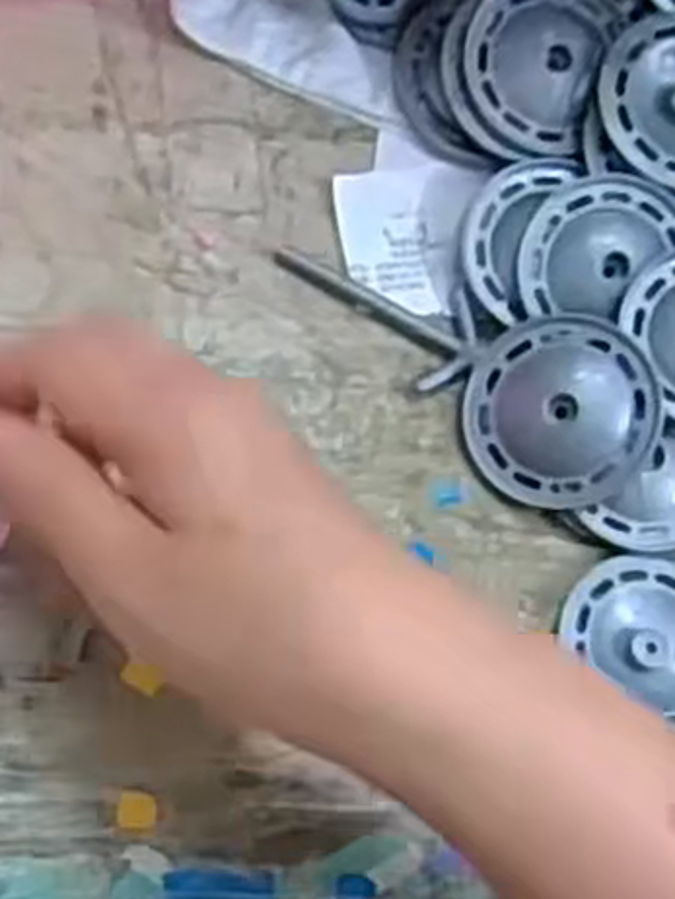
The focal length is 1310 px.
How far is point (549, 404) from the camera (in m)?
0.394
